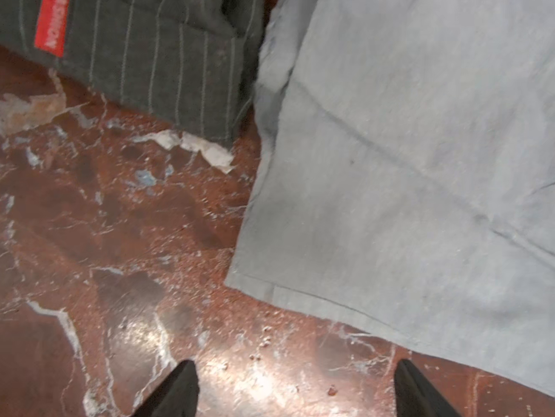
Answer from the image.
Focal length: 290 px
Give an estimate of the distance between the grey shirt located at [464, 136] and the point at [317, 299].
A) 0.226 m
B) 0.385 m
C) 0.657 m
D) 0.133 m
D
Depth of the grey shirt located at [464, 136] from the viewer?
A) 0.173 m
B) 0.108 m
A
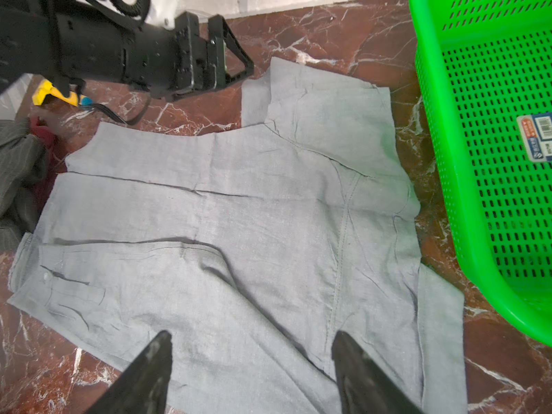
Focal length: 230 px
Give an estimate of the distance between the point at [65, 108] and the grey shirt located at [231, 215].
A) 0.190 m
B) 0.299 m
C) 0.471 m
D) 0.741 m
C
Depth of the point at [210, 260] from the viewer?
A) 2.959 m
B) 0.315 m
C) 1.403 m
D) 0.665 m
B
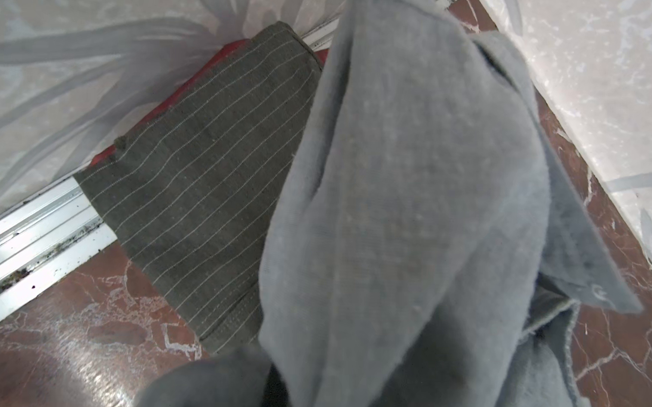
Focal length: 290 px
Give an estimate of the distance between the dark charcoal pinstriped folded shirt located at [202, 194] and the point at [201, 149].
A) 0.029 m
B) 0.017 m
A
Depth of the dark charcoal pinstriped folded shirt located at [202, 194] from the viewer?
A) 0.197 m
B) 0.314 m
A
